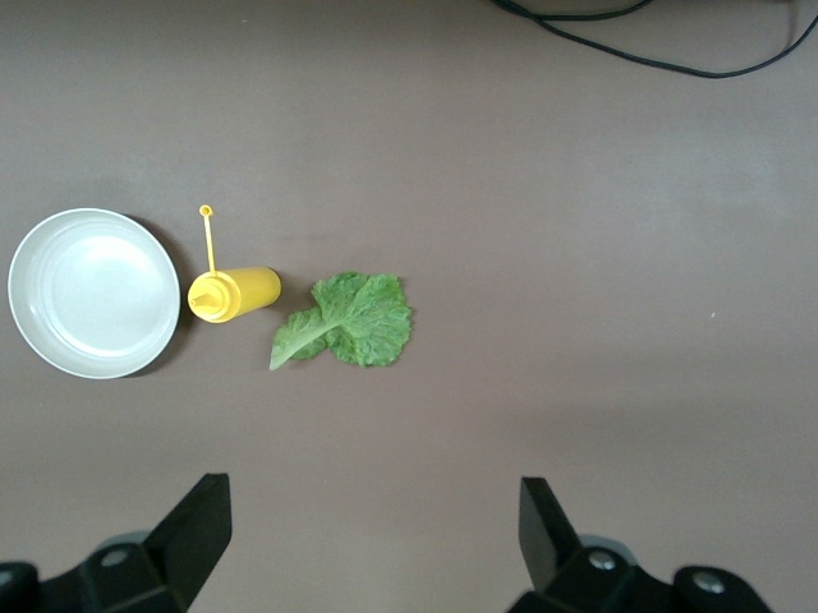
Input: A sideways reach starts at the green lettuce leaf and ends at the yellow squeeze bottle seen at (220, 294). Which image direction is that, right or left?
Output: left
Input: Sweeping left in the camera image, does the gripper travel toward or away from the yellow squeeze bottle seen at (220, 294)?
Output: toward
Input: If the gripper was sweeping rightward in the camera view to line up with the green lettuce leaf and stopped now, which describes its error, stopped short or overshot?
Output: overshot
